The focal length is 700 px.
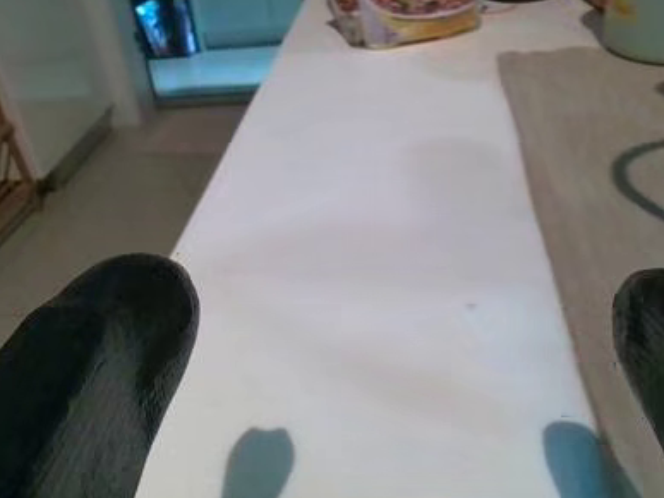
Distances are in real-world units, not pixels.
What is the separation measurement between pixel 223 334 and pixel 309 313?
28mm

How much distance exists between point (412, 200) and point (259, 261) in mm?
68

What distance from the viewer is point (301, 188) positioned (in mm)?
302

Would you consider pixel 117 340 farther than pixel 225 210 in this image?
No

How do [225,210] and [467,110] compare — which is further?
[467,110]

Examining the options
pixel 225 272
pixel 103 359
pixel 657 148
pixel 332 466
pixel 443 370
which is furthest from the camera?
pixel 657 148

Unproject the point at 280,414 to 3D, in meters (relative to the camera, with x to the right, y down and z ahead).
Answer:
(-0.014, 0.046, 0.194)

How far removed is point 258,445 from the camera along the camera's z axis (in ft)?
0.611

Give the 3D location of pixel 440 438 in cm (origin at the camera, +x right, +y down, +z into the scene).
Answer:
(2.8, 4.9, 18.0)

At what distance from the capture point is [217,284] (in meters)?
0.249

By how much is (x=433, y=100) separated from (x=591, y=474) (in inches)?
9.45

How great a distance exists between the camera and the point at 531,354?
0.660 feet

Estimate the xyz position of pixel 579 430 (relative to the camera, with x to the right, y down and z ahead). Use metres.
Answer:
(0.063, 0.046, 0.176)

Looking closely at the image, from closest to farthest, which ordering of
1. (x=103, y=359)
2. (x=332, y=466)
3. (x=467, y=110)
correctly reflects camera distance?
(x=103, y=359), (x=332, y=466), (x=467, y=110)

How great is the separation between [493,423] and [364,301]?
0.211 ft

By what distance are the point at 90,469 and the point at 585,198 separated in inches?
9.12

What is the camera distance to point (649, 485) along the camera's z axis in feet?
0.525

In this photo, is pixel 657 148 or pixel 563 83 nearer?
pixel 657 148

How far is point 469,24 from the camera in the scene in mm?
441

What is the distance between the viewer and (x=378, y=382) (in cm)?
20.0

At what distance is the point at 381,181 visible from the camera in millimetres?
299

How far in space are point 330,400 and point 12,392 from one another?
0.449ft

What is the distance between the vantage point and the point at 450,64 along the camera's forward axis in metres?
0.405
